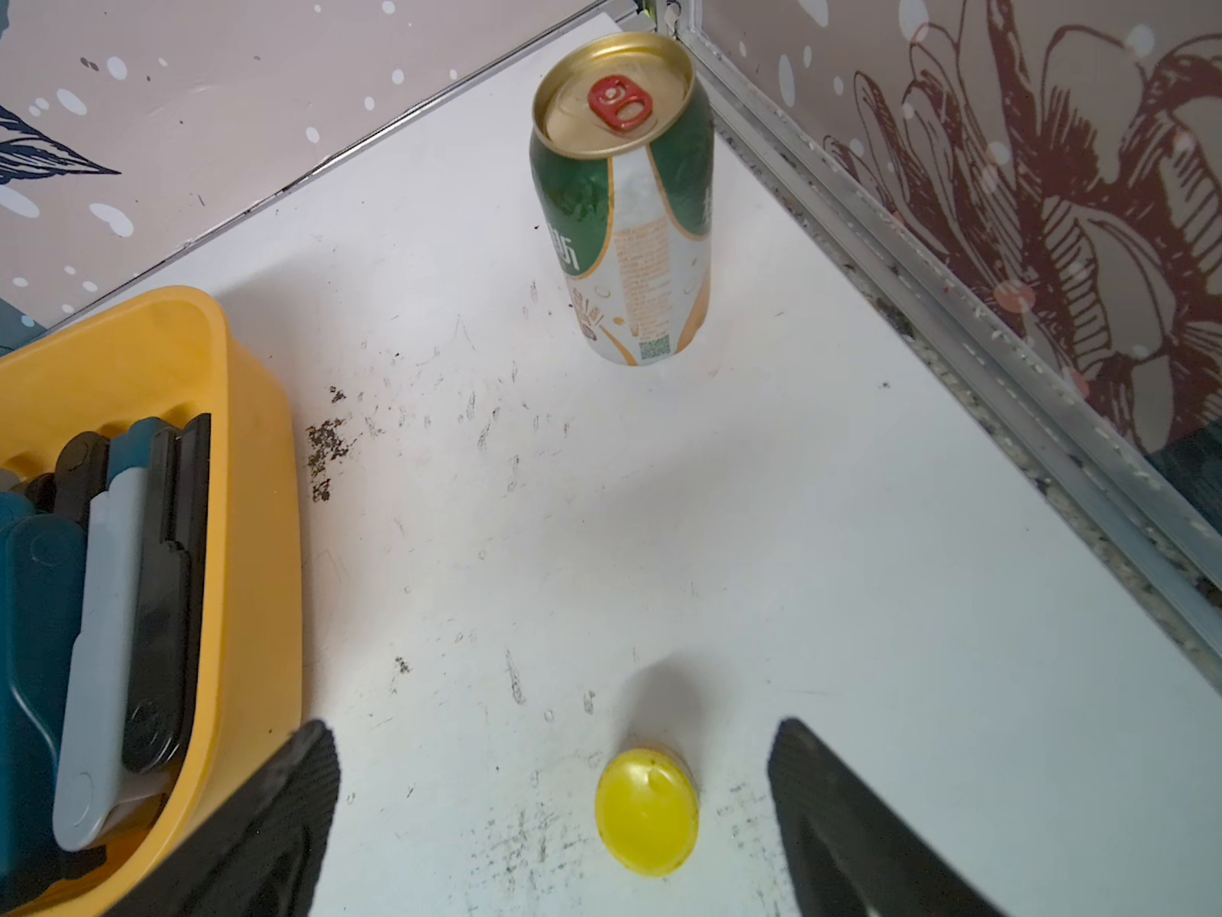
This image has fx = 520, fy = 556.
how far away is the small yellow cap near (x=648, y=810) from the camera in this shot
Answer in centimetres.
16.4 centimetres
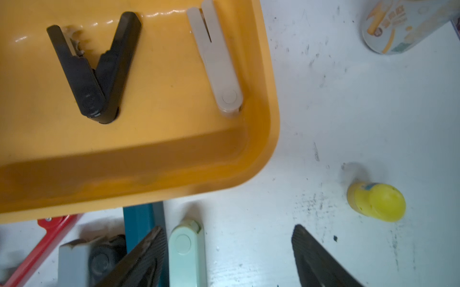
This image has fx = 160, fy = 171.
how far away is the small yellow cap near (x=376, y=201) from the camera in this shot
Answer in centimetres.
15.3 centimetres
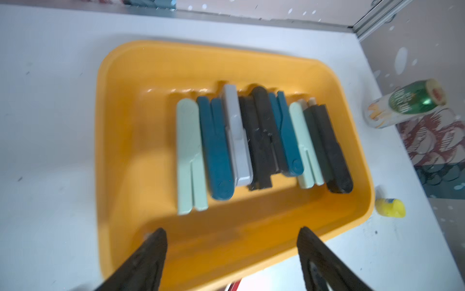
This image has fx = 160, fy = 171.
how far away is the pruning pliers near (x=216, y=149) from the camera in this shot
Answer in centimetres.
22.3 centimetres
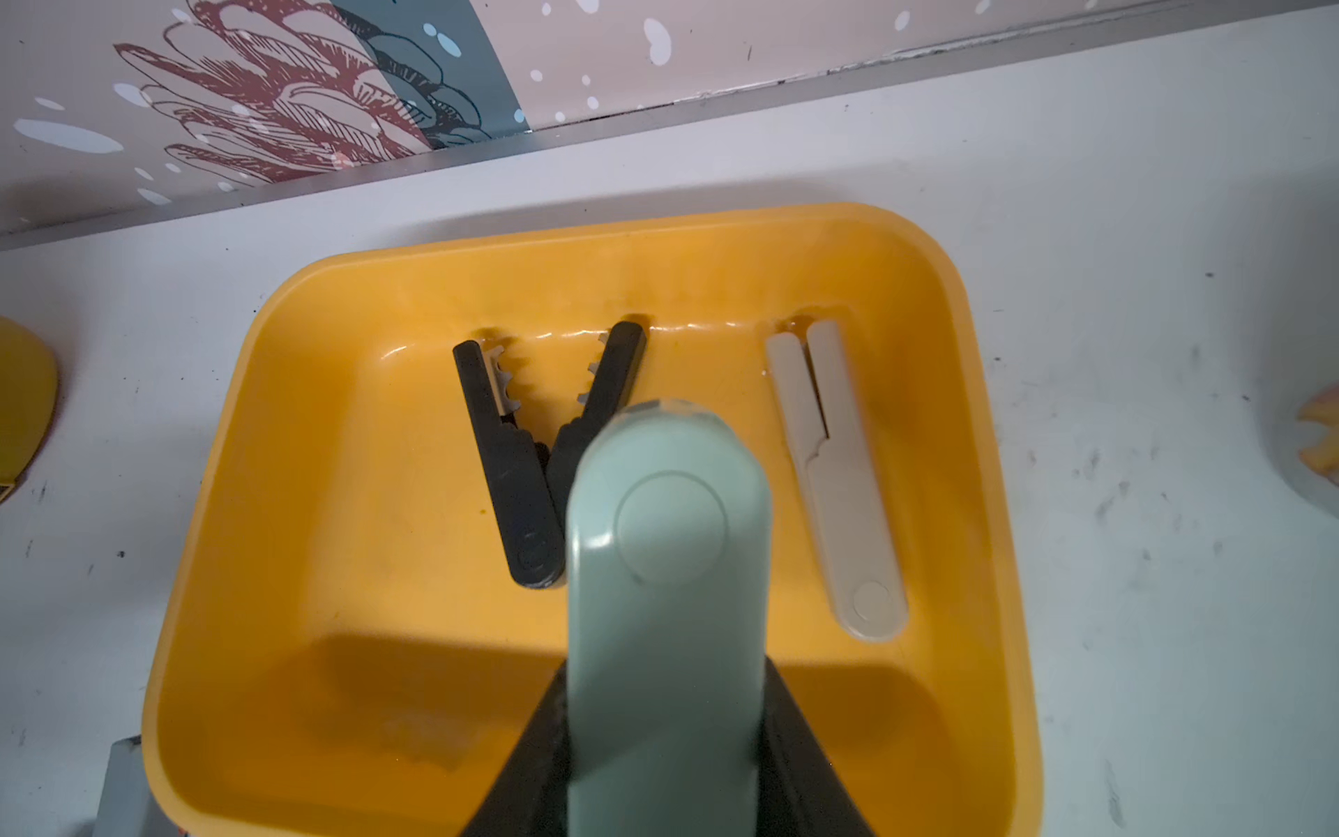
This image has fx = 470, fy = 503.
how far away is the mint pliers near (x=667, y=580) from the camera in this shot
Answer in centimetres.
7.2 centimetres
